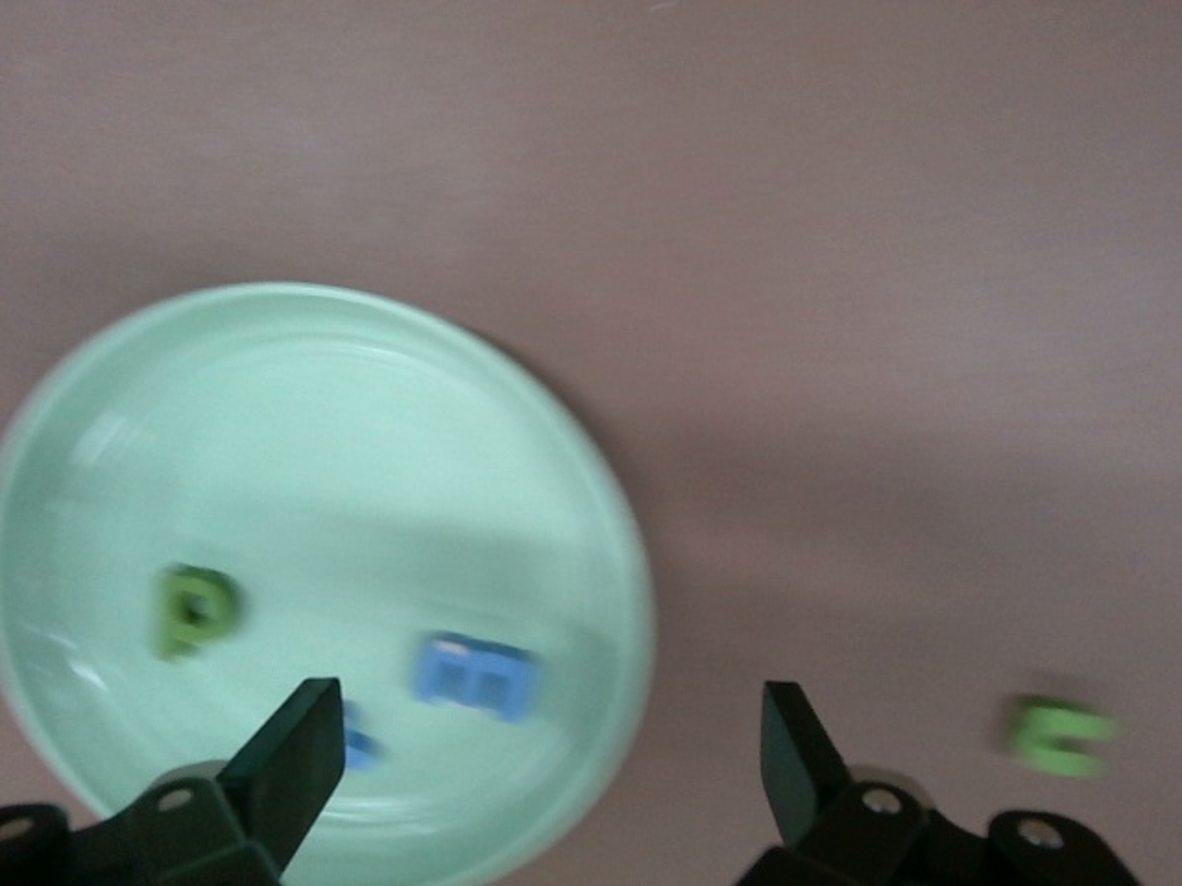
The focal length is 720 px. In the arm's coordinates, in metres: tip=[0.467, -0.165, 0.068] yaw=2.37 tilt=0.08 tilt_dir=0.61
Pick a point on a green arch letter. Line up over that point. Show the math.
Green arch letter: pixel (1061, 735)
Where the gripper would land: (567, 615)
Gap right in the image ≈ 0.169 m
Gap up in the image ≈ -0.052 m
Image right, in the arm's axes = (cos(yaw), sin(yaw)) = (cos(2.37), sin(2.37)) = (-0.717, 0.697)
Image up, in the arm's axes = (-sin(yaw), cos(yaw)) = (-0.697, -0.717)
Move = gap right × image right + gap up × image up = 0.169 × (-0.717, 0.697) + (-0.052) × (-0.697, -0.717) = (-0.085, 0.155) m
Goal = tip + move = (0.467, -0.165) + (-0.085, 0.155) = (0.382, -0.010) m
Distance to move = √((-0.085)² + 0.155²) = 0.177 m
Already lined up (within 0.02 m)? 0.177 ≥ 0.02, so no
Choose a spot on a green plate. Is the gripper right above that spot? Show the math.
Green plate: pixel (111, 425)
Where the gripper would land: (567, 615)
Gap right in the image ≈ -0.137 m
Gap up in the image ≈ 0.063 m
Image right, in the arm's axes = (cos(yaw), sin(yaw)) = (cos(2.37), sin(2.37)) = (-0.717, 0.697)
Image up, in the arm's axes = (-sin(yaw), cos(yaw)) = (-0.697, -0.717)
Move = gap right × image right + gap up × image up = -0.137 × (-0.717, 0.697) + 0.063 × (-0.697, -0.717) = (0.054, -0.141) m
Goal = tip + move = (0.467, -0.165) + (0.054, -0.141) = (0.521, -0.306) m
Distance to move = √(0.054² + (-0.141)²) = 0.151 m
Lined up (within 0.02 m)? 0.151 ≥ 0.02, so no
